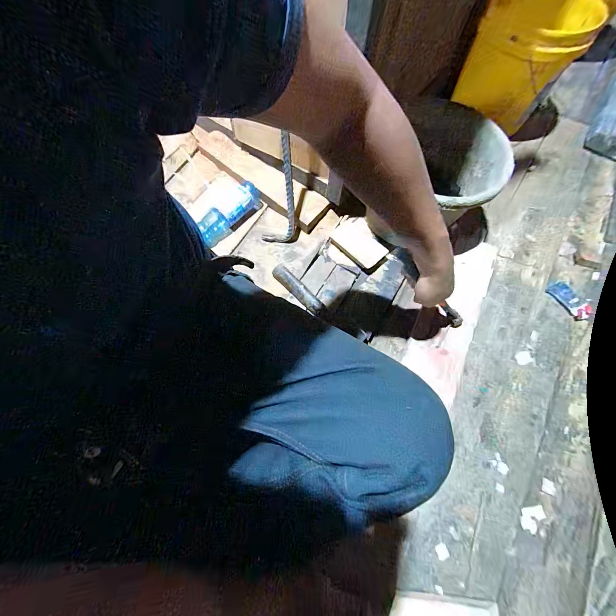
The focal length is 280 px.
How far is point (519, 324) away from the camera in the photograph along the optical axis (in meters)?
0.618

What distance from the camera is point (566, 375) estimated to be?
0.580 metres

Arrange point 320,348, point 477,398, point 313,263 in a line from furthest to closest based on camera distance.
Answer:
point 313,263, point 477,398, point 320,348

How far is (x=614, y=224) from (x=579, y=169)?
7.70 inches

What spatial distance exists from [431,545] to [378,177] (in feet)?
1.905

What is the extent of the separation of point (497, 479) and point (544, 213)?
648mm

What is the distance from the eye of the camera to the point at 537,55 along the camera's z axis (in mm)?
641

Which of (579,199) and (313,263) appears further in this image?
(579,199)

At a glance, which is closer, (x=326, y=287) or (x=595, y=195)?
(x=326, y=287)

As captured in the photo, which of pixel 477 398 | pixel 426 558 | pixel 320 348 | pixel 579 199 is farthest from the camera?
pixel 579 199

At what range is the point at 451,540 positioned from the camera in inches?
18.80

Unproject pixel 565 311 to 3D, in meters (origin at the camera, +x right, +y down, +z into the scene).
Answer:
(0.572, 0.008, 0.630)

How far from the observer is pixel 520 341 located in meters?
0.604

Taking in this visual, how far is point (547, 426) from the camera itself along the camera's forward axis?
54.2cm

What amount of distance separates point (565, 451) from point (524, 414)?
3.37 inches

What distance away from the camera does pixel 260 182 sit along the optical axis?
71.9 cm

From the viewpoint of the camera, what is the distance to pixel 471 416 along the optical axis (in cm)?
54.6

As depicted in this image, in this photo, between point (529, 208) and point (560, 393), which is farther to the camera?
point (529, 208)

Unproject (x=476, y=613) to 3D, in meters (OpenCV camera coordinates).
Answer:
(0.252, 0.458, 0.425)

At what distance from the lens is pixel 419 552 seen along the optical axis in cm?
47.1

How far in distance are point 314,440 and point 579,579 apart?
1.836ft

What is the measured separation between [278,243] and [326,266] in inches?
5.39

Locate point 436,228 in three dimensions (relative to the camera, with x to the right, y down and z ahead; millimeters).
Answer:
(154, -94, 338)
